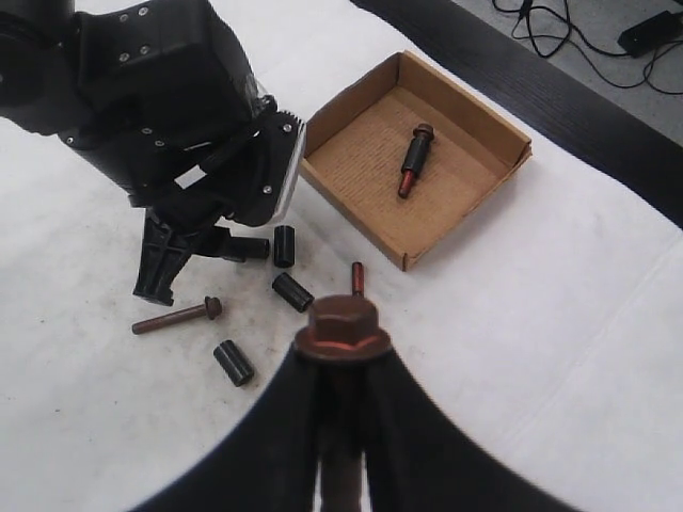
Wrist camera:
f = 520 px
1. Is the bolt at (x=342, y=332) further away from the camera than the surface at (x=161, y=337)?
Nope
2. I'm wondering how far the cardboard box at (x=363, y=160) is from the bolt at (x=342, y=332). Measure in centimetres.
40.4
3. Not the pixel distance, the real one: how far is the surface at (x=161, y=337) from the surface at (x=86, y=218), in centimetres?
14.4
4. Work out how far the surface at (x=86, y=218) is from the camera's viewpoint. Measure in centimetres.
49.2
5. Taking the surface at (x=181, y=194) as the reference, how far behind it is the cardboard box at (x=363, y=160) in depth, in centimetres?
17.2
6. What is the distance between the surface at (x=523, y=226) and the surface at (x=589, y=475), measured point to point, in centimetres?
19.8
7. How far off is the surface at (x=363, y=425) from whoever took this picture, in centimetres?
10.7
